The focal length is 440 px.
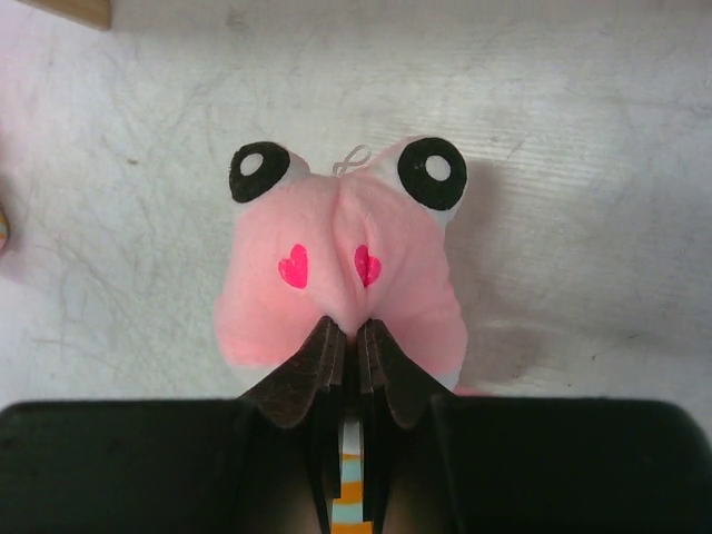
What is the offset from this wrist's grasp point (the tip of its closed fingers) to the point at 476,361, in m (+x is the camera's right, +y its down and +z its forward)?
(0.066, 0.030, 0.074)

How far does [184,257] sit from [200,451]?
0.983 feet

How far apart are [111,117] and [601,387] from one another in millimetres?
362

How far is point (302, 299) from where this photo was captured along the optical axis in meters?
0.13

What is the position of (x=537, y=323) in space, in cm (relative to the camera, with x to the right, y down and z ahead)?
(8.8, 2.7, 20.8)

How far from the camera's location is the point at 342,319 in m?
0.13

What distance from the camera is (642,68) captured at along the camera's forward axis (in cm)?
17.7

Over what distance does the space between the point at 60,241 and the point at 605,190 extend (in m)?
0.41

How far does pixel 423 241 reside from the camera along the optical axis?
0.14 metres

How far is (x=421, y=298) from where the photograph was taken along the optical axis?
0.463ft

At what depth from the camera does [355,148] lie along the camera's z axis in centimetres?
23.9

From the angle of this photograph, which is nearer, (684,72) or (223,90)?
(684,72)

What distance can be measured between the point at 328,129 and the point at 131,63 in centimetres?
17.2

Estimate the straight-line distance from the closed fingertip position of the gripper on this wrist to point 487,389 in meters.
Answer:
0.11

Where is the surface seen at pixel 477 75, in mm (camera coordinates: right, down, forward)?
(59, -90, 206)

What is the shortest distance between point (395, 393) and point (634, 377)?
0.16m

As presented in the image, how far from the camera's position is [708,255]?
17.5 cm

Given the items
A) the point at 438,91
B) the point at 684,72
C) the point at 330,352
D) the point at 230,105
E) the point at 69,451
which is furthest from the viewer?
the point at 230,105

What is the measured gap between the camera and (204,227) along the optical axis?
29.6 centimetres

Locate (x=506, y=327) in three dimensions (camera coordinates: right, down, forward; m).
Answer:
(0.075, 0.031, 0.215)

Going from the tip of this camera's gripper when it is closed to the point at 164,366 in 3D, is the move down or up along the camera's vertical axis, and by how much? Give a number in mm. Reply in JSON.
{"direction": "down", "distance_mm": 59}

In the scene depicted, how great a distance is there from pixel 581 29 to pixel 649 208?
8.2 cm

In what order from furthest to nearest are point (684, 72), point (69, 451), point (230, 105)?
1. point (230, 105)
2. point (684, 72)
3. point (69, 451)

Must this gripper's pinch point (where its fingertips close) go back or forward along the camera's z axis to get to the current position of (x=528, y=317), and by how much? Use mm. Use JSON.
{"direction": "forward", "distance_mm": 60}

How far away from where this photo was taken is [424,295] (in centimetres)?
14.2

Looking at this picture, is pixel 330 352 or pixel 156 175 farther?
pixel 156 175

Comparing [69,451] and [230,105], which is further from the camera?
[230,105]
